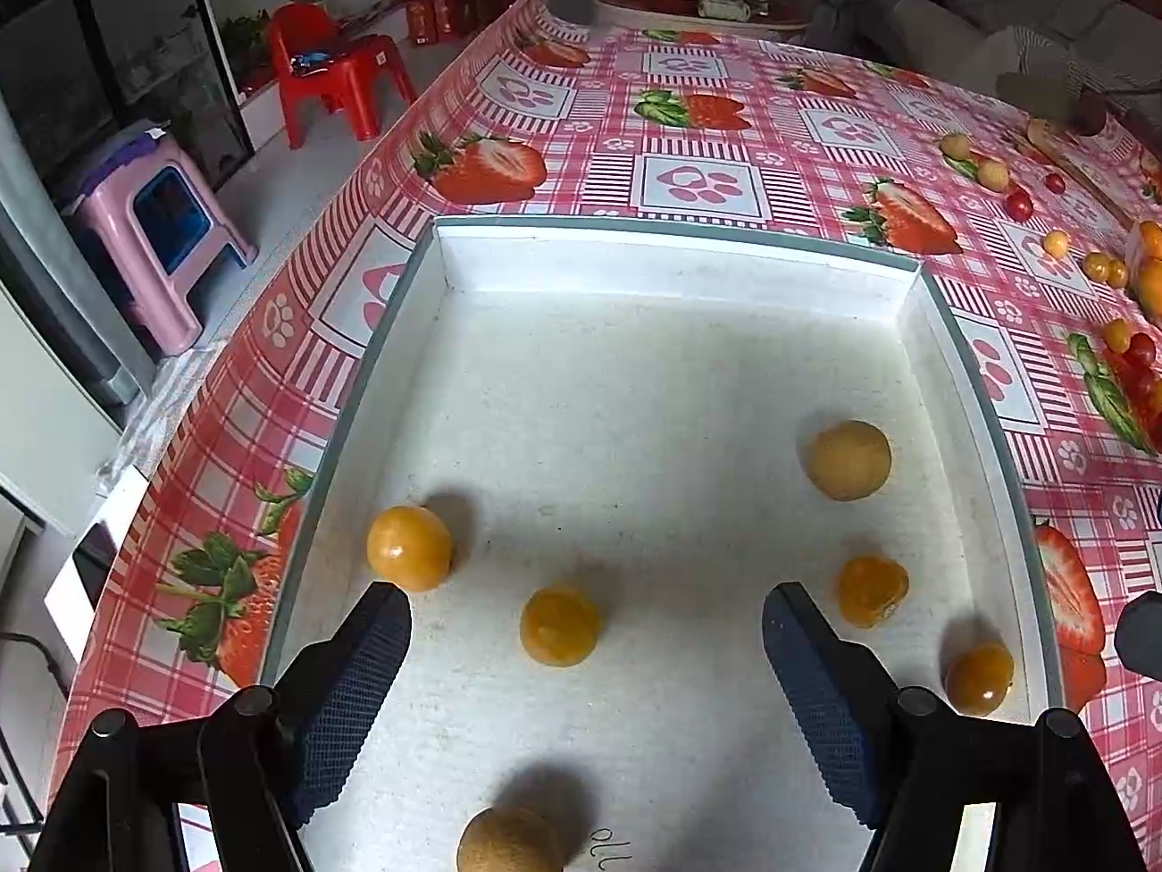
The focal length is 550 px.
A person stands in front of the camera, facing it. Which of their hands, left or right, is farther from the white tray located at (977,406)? right
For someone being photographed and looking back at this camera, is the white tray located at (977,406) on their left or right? left
